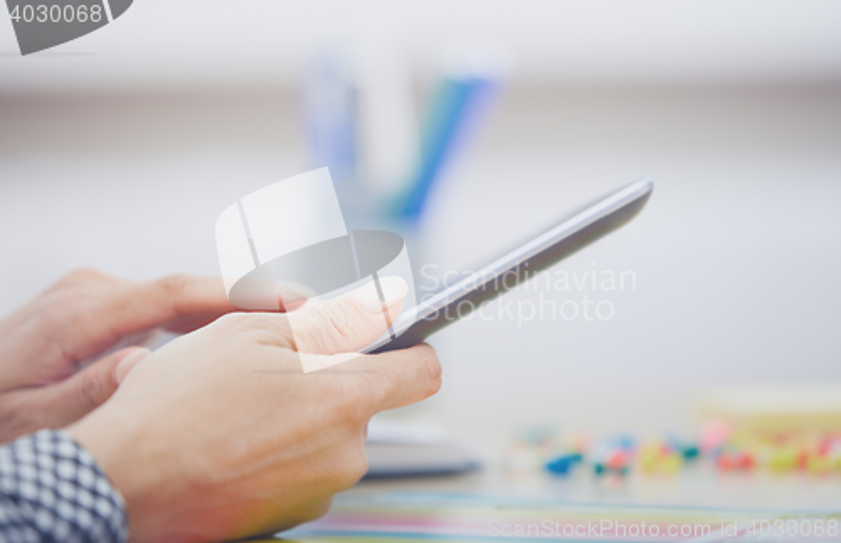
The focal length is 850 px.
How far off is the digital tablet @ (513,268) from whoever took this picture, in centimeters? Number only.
39.1
